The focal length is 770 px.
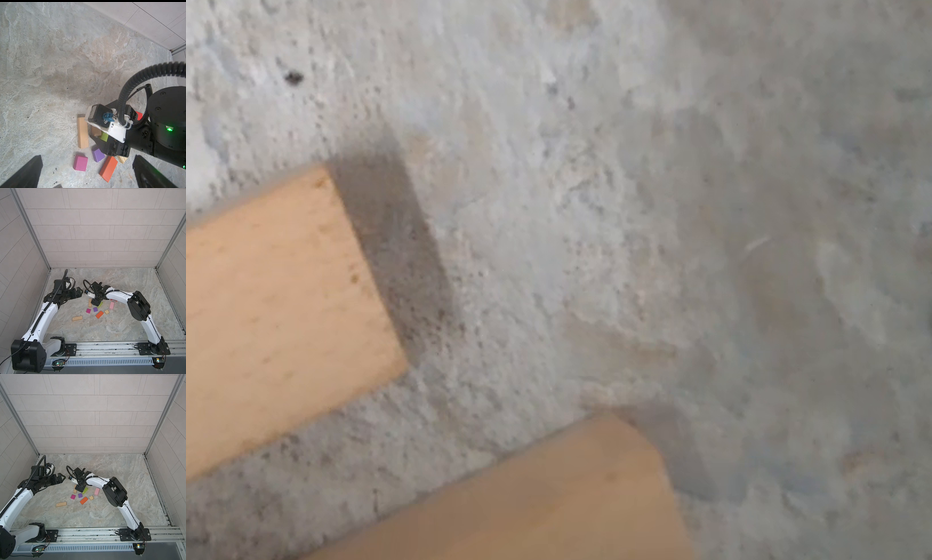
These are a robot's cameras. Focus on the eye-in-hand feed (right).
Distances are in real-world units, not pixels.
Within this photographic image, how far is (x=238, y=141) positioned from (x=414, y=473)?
0.158 feet

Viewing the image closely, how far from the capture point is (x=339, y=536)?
10.4 cm

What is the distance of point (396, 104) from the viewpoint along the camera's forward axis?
97 mm

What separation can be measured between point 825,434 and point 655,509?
36 mm

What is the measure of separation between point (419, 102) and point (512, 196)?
1.7 centimetres

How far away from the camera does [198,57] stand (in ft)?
0.287

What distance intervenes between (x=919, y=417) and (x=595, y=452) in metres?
0.054

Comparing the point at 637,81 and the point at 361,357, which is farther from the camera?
the point at 637,81

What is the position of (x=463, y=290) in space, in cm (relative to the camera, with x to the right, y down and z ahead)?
(-1.4, 0.2, 10.4)

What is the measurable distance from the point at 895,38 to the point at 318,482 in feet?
0.324

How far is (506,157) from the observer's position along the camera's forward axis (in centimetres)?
10.3

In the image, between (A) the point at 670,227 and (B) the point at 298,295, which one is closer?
(B) the point at 298,295

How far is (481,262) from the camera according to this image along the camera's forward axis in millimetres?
104

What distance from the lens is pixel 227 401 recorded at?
0.274 ft

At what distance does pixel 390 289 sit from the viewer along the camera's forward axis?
101 millimetres

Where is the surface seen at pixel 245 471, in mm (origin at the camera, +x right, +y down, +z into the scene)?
(-42, 24, 99)

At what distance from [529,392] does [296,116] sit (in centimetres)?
4.7

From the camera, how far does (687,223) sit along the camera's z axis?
0.371 feet

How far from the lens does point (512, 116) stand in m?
0.102

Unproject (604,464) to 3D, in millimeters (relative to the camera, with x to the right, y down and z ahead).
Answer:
(4, 21, 101)
